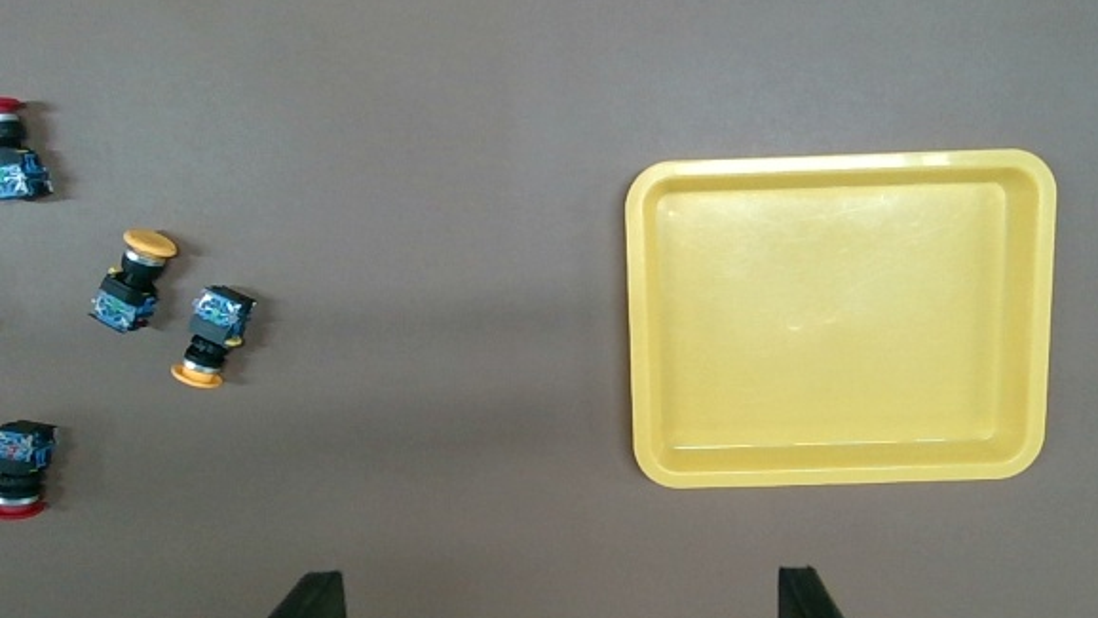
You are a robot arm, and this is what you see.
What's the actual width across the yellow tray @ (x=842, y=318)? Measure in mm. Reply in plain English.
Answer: Best guess: 334 millimetres.
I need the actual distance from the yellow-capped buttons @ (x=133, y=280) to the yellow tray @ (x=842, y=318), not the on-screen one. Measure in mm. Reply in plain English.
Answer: Estimated: 580 millimetres.
